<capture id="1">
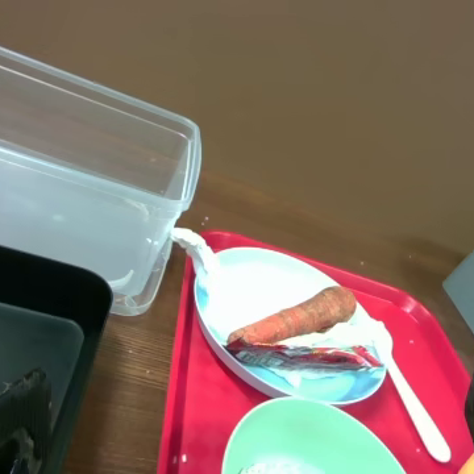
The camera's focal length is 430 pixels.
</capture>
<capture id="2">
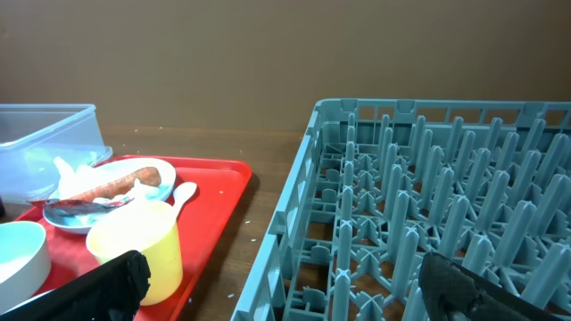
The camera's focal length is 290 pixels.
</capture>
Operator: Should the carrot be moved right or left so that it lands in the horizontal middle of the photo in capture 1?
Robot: Left
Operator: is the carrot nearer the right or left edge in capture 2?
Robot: Left
